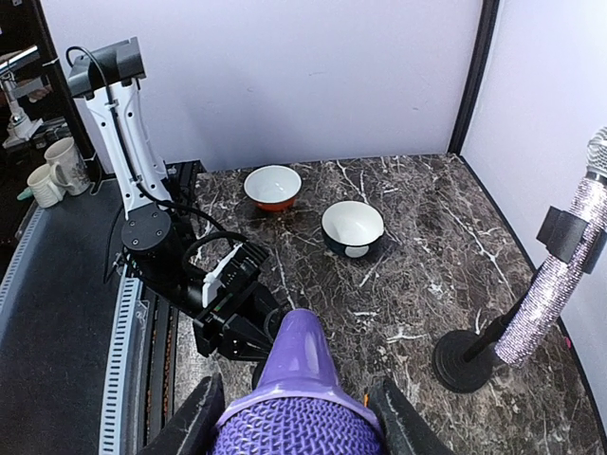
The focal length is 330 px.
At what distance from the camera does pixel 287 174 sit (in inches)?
27.12

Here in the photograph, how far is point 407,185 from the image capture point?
2.409 feet

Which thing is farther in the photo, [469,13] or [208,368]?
[469,13]

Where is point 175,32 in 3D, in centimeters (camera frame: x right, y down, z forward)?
(-25.1, -41.4, 57.3)

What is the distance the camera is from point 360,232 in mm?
598

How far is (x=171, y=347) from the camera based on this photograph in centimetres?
48.6

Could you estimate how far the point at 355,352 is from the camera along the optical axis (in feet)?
1.568

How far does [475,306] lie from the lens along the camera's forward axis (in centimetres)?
51.6

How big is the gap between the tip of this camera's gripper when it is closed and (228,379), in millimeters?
412

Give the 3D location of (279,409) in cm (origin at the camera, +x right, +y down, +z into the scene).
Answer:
(-0.4, 4.6, 7.4)

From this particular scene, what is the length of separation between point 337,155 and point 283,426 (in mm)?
844

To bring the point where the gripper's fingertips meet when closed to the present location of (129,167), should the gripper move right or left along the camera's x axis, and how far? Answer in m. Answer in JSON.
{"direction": "left", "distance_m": 0.195}

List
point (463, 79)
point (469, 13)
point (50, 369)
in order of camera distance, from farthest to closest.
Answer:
point (463, 79) > point (469, 13) > point (50, 369)

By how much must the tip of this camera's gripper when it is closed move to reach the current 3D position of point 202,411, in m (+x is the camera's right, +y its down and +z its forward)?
(-0.024, -0.005, -0.022)

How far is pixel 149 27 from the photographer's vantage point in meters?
0.551

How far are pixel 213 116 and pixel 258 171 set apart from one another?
0.629ft

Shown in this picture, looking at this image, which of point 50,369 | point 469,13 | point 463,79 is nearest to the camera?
point 50,369

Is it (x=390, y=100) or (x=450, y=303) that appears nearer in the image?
(x=450, y=303)

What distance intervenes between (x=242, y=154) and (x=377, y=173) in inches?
13.76

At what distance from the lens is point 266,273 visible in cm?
58.4

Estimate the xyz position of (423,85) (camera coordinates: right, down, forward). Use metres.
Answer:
(0.328, -0.363, 0.730)

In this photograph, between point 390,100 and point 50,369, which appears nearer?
point 50,369

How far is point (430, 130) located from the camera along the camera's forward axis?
2.730 feet

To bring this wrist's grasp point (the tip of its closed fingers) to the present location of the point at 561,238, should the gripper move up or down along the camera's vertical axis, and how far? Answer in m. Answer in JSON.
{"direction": "up", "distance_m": 0.043}

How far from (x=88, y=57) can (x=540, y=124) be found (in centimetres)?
78.7

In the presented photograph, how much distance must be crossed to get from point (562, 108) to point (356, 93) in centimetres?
47.5

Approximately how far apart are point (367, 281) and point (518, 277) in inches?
12.80
